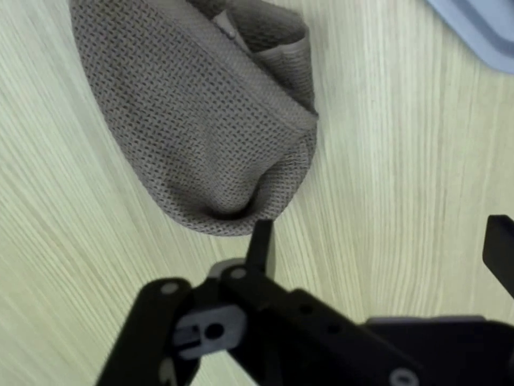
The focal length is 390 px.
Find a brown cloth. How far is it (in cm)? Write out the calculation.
Position in the image: (197, 63)
Opposite edges: (104, 117), (316, 117)
Size in the image = 316 − 104 = 212 px
Physical size ≈ 14.6 cm
Distance from the camera = focal length × physical size / size in the image = 390 × 14.6 / 212 = 26.9 cm
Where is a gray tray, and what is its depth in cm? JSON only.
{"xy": [494, 24], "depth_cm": 27.9}
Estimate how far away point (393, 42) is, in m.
0.29
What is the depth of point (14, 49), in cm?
28.6
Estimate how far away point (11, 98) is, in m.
0.31
